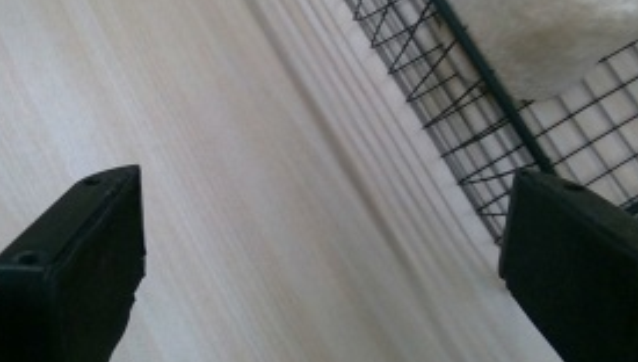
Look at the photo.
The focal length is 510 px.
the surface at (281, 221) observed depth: 20.5 cm
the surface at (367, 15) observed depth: 21.1 cm
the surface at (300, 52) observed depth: 21.1 cm
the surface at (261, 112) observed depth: 20.8 cm
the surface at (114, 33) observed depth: 20.8 cm
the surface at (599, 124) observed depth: 21.3 cm
